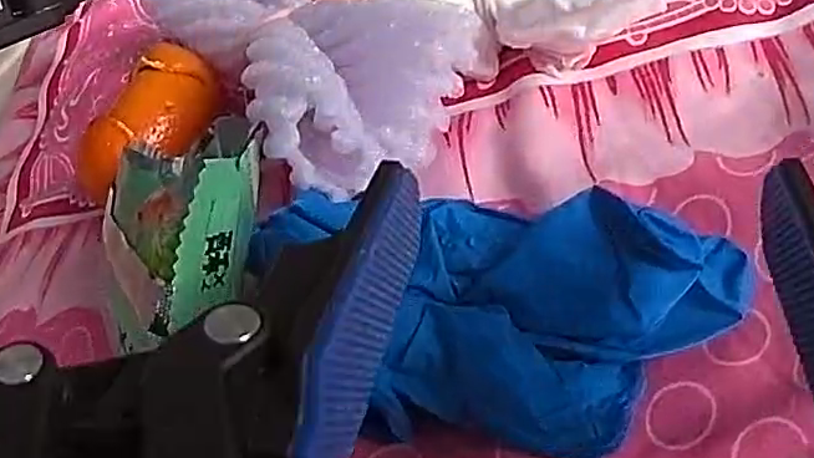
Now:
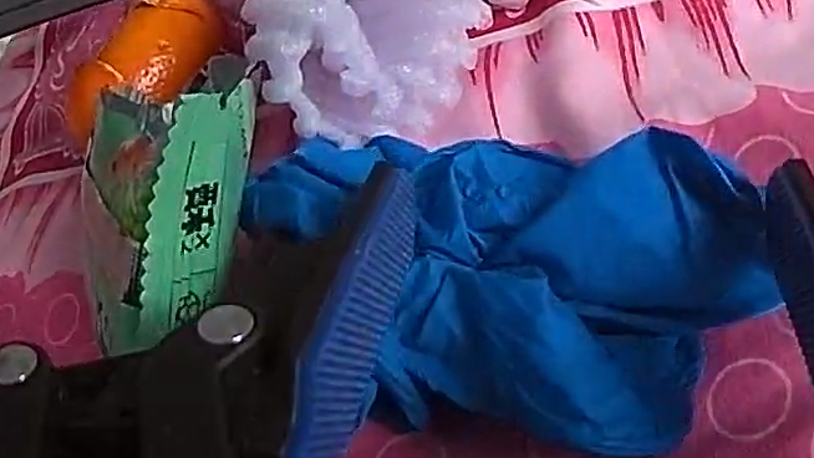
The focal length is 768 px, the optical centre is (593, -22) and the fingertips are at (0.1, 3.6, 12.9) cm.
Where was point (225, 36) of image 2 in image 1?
[225, 98]
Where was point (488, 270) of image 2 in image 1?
[460, 306]
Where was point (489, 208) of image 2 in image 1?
[460, 255]
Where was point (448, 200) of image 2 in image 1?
[429, 246]
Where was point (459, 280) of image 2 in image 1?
[437, 314]
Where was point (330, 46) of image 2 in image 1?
[322, 110]
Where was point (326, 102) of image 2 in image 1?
[319, 158]
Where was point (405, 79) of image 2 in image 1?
[387, 139]
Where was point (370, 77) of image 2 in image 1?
[356, 137]
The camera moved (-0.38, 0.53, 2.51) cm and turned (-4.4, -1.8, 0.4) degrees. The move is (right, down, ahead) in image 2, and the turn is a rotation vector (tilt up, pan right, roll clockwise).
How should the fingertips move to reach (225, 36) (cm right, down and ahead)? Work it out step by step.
Same point in image 1: (225, 98)
Lens distortion: too large to triangulate
Depth by eye ≈ 20.5 cm
Right of the camera ≈ -10.7 cm
Down from the camera ≈ 1.7 cm
From the fingertips = (right, down, depth) - fingertips = (-10.7, 1.7, 20.5) - (0.1, 3.6, 12.9) = (-10.8, -1.9, 7.6) cm
Between the fingers? no
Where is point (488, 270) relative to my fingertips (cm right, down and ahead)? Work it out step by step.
Same point in image 1: (460, 306)
Lens distortion: too large to triangulate
Depth by eye ≈ 11.6 cm
Right of the camera ≈ -1.7 cm
Down from the camera ≈ 4.7 cm
From the fingertips = (right, down, depth) - fingertips = (-1.7, 4.7, 11.6) - (0.1, 3.6, 12.9) = (-1.8, 1.1, -1.3) cm
Between the fingers? yes
